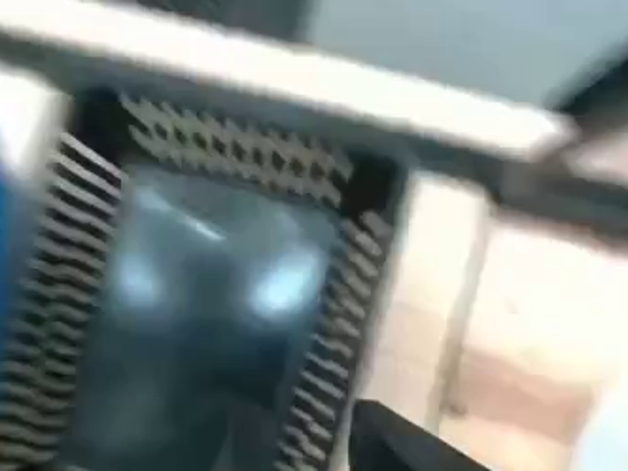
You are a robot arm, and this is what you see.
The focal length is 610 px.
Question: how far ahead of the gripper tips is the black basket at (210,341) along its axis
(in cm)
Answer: 12.1 centimeters

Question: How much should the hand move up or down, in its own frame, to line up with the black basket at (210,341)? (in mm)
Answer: 33 millimeters down

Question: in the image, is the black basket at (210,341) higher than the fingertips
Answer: yes

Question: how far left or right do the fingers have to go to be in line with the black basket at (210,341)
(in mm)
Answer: 19 millimeters to the left

